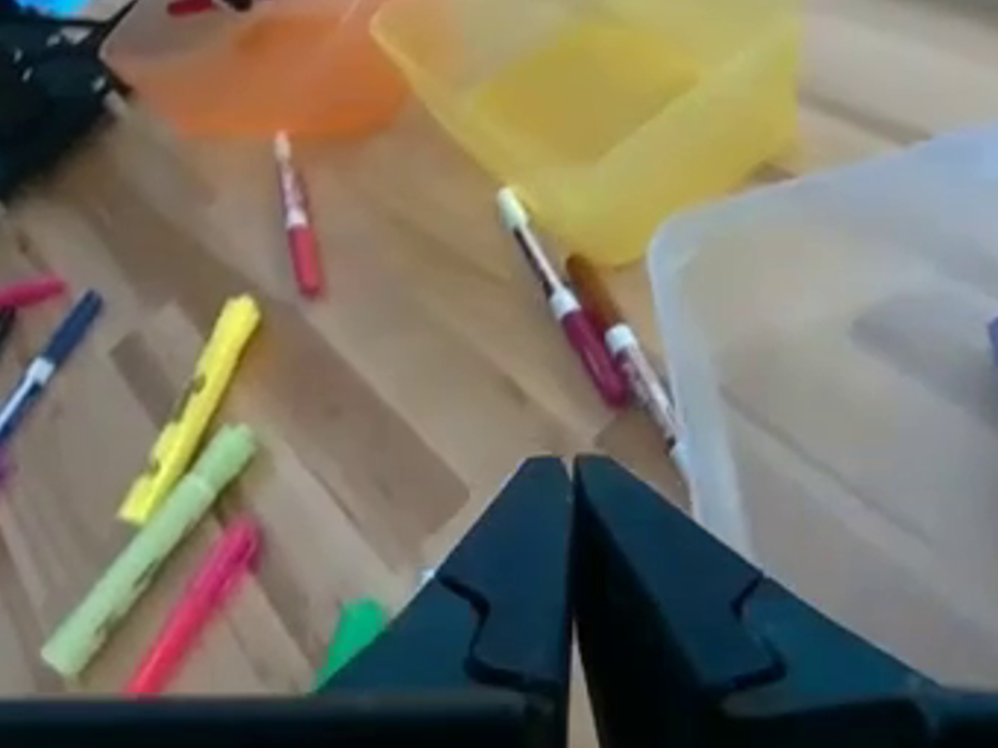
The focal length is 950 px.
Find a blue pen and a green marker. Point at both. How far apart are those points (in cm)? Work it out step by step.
Blue pen: pixel (80, 315), depth ~ 52.1 cm
Green marker: pixel (80, 635), depth ~ 37.6 cm
Gap across the image ~ 14.3 cm
Depth gap = 52.1 - 37.6 = 14.5 cm
Straight-line distance = sqrt(gap across the image**2 + depth gap**2) = sqrt(14.3**2 + 14.5**2) = 20.4 cm
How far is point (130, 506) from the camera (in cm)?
40.5
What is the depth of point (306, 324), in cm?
45.6
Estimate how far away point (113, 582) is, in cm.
38.5
